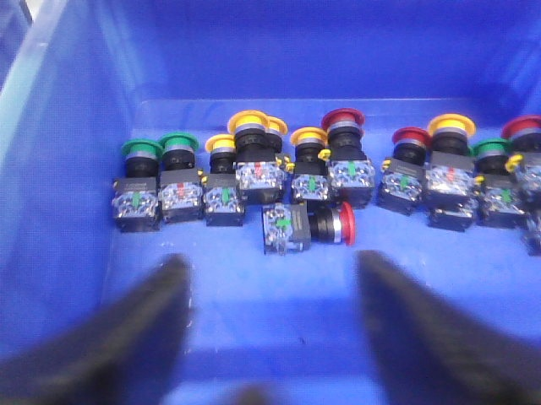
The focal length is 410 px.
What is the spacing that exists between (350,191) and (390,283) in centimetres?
24.9

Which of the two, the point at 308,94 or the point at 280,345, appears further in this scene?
the point at 308,94

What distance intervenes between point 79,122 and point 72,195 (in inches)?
2.07

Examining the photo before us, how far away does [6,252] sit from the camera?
206 millimetres

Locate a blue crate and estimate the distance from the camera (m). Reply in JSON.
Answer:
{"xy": [68, 253], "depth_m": 0.273}

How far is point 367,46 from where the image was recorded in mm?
398

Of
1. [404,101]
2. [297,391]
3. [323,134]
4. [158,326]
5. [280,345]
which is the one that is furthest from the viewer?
[404,101]

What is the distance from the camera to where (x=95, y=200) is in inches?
12.80

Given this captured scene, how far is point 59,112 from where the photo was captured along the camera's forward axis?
266 millimetres

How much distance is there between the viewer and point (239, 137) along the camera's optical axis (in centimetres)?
35.7

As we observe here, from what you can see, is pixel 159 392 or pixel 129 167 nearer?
pixel 159 392

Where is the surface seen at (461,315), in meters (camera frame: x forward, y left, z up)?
(0.086, -0.039, -0.027)

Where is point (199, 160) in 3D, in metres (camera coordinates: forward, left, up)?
(0.413, 0.071, 0.023)

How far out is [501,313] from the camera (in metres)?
0.33

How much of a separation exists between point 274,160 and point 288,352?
0.498 feet

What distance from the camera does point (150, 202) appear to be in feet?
1.15

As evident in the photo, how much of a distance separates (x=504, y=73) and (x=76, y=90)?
40.4 cm

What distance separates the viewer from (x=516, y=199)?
13.86 inches
